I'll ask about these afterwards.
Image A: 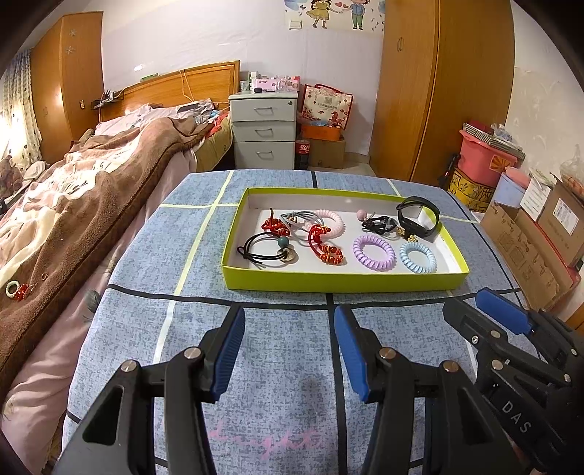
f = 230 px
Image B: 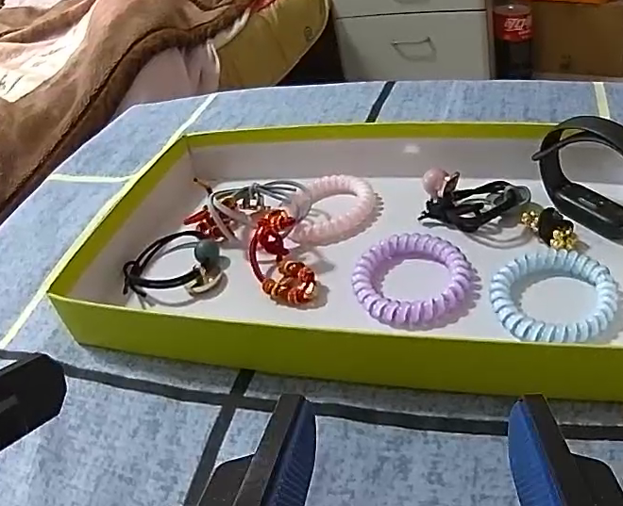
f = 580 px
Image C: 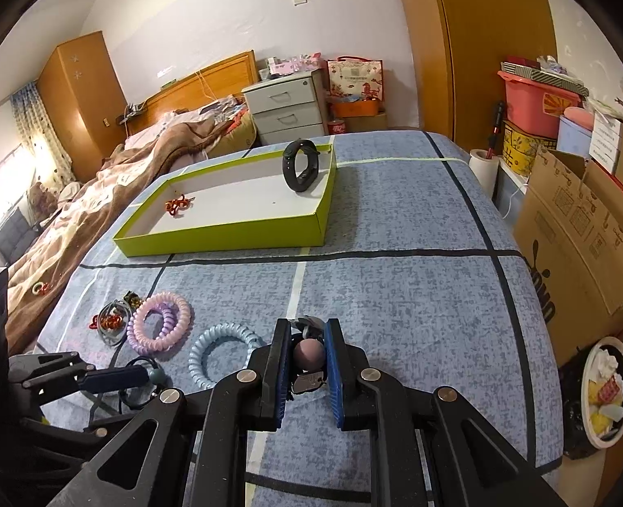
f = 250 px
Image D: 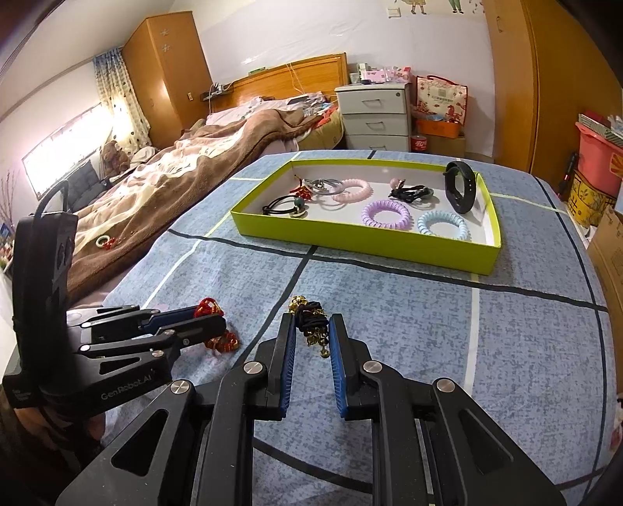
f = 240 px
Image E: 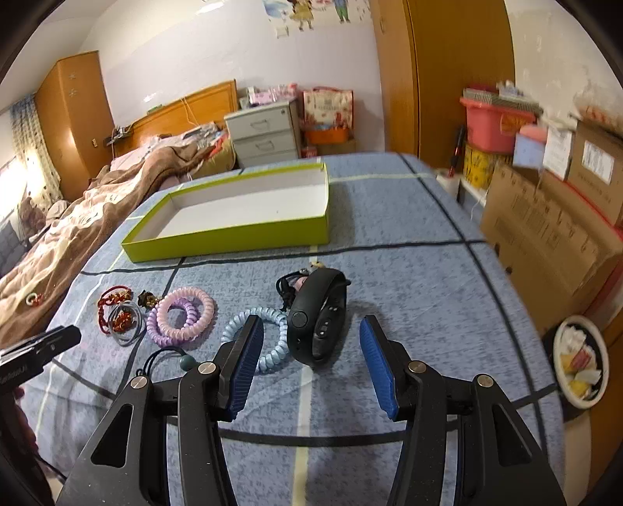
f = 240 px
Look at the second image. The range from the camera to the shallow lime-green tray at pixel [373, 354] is 205 mm.
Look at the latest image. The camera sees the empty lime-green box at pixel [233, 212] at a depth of 318 mm.
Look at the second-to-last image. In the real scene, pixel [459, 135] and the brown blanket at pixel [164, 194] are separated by 1657 mm, point to point.
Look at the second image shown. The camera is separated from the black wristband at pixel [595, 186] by 283 mm.
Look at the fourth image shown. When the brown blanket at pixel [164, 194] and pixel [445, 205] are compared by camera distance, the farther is the brown blanket at pixel [164, 194].
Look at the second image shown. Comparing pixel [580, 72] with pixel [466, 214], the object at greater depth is pixel [580, 72].
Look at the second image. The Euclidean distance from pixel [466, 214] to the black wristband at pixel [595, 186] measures 79 mm.
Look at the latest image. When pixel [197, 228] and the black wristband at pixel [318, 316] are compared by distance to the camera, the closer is the black wristband at pixel [318, 316].
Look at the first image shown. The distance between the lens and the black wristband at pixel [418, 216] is 321 mm.
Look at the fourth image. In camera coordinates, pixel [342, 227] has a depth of 206 mm.
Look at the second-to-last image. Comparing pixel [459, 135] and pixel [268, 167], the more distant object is pixel [459, 135].
